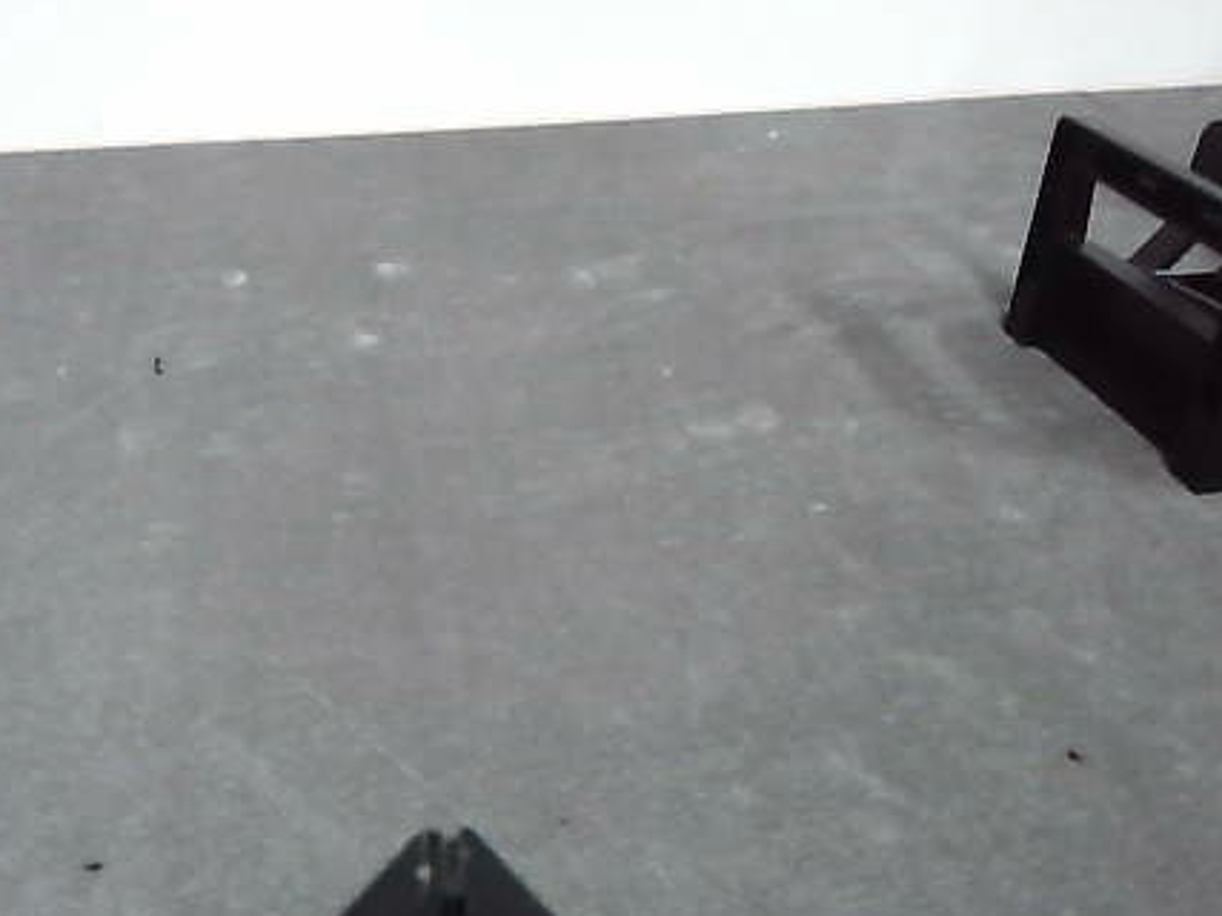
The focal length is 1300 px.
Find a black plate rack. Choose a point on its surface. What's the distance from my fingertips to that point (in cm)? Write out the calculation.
Where the fingertips would meet: at (444, 873), depth: about 13.3 cm
Black plate rack: at (1183, 293), depth: about 40.7 cm
Forward = object depth - fingertip depth = 40.7 - 13.3 = 27.4 cm
Right of the fingertips: about 23.0 cm
Down from the fingertips: about -12.6 cm
Distance = sqrt(forward^2 + right^2 + down^2) = sqrt(27.4^2 + 23.0^2 + (-12.6)^2) = 37.9 cm
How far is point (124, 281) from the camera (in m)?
0.542
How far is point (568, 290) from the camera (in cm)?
52.7
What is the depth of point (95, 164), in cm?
67.2
